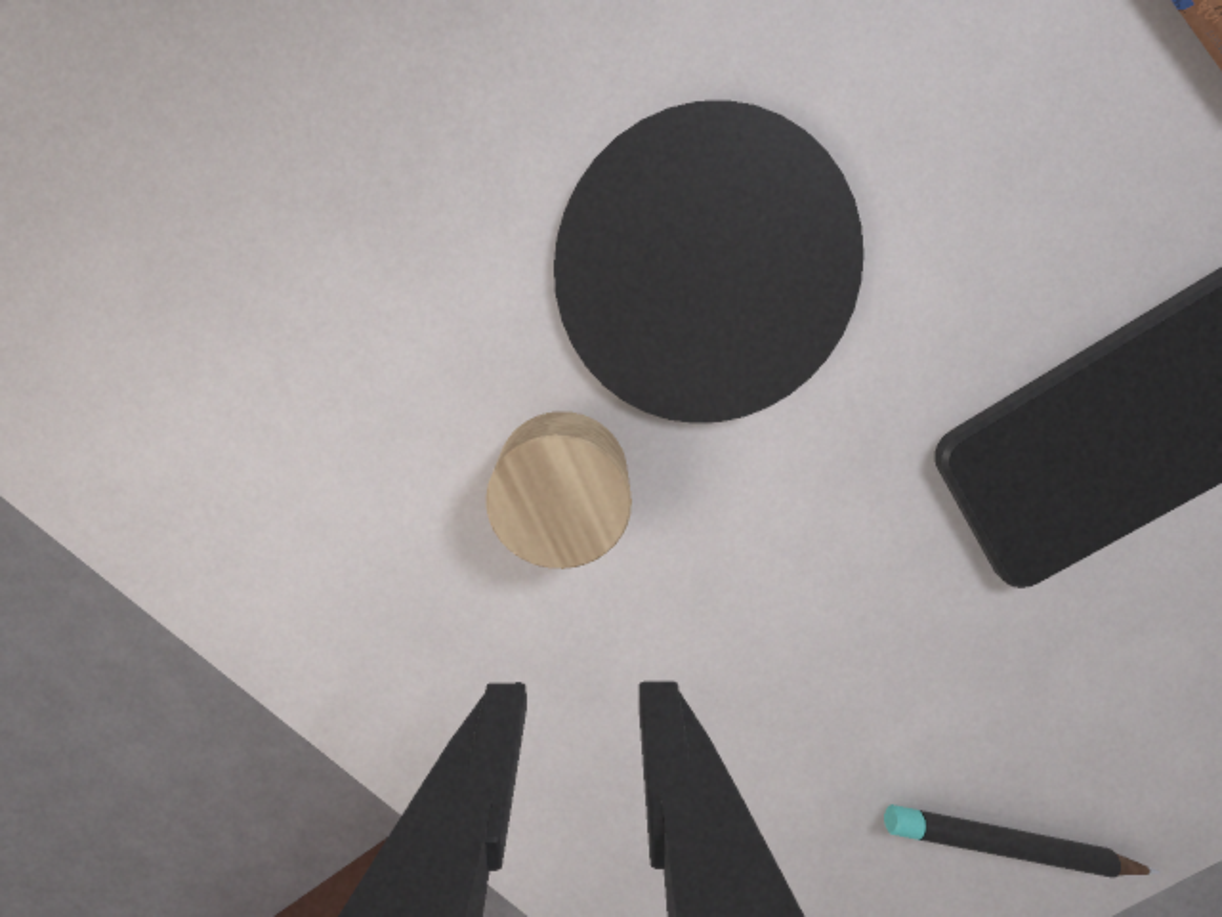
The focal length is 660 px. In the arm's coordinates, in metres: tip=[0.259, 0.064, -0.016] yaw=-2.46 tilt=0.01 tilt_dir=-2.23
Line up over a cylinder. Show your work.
Cylinder: pixel (560, 491)
Going straight down, the gripper lands at: (586, 543)
Offset right in the image ≈ -0.007 m
Offset up in the image ≈ 0.016 m
Image right, in the arm's axes = (cos(yaw), sin(yaw)) = (cos(-2.46), sin(-2.46)) = (-0.777, -0.630)
Image up, in the arm's axes = (-sin(yaw), cos(yaw)) = (0.630, -0.777)
Move = offset right × image right + offset up × image up = -0.007 × (-0.777, -0.630) + 0.016 × (0.630, -0.777) = (0.016, -0.008) m
Target = tip + move = (0.259, 0.064) + (0.016, -0.008) = (0.275, 0.056) m
Distance to move = √(0.016² + (-0.008)²) = 0.018 m
Lined up already (within 0.02 m)? 0.018 < 0.02, so yes
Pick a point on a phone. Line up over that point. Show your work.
Phone: pixel (1095, 442)
Going straight down, the gripper lands at: (586, 543)
Offset right in the image ≈ 0.167 m
Offset up in the image ≈ 0.024 m
Image right, in the arm's axes = (cos(yaw), sin(yaw)) = (cos(-2.46), sin(-2.46)) = (-0.777, -0.630)
Image up, in the arm's axes = (-sin(yaw), cos(yaw)) = (0.630, -0.777)
Move = offset right × image right + offset up × image up = 0.167 × (-0.777, -0.630) + 0.024 × (0.630, -0.777) = (-0.115, -0.124) m
Target = tip + move = (0.259, 0.064) + (-0.115, -0.124) = (0.144, -0.060) m
Distance to move = √((-0.115)² + (-0.124)²) = 0.169 m
Lined up already (within 0.02 m)? 0.169 ≥ 0.02, so no
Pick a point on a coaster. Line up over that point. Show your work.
Coaster: pixel (709, 260)
Going straight down, the gripper lands at: (586, 543)
Offset right in the image ≈ 0.038 m
Offset up in the image ≈ 0.081 m
Image right, in the arm's axes = (cos(yaw), sin(yaw)) = (cos(-2.46), sin(-2.46)) = (-0.777, -0.630)
Image up, in the arm's axes = (-sin(yaw), cos(yaw)) = (0.630, -0.777)
Move = offset right × image right + offset up × image up = 0.038 × (-0.777, -0.630) + 0.081 × (0.630, -0.777) = (0.022, -0.087) m
Target = tip + move = (0.259, 0.064) + (0.022, -0.087) = (0.281, -0.023) m
Distance to move = √(0.022² + (-0.087)²) = 0.090 m
Lined up already (within 0.02 m)? 0.090 ≥ 0.02, so no
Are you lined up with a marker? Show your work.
Marker: pixel (1011, 843)
Going straight down, the gripper lands at: (586, 543)
Offset right in the image ≈ 0.174 m
Offset up in the image ≈ -0.150 m
Image right, in the arm's axes = (cos(yaw), sin(yaw)) = (cos(-2.46), sin(-2.46)) = (-0.777, -0.630)
Image up, in the arm's axes = (-sin(yaw), cos(yaw)) = (0.630, -0.777)
Move = offset right × image right + offset up × image up = 0.174 × (-0.777, -0.630) + (-0.150) × (0.630, -0.777) = (-0.230, 0.007) m
Target = tip + move = (0.259, 0.064) + (-0.230, 0.007) = (0.029, 0.071) m
Distance to move = √((-0.230)² + 0.007²) = 0.230 m
Lined up (within 0.02 m)? 0.230 ≥ 0.02, so no
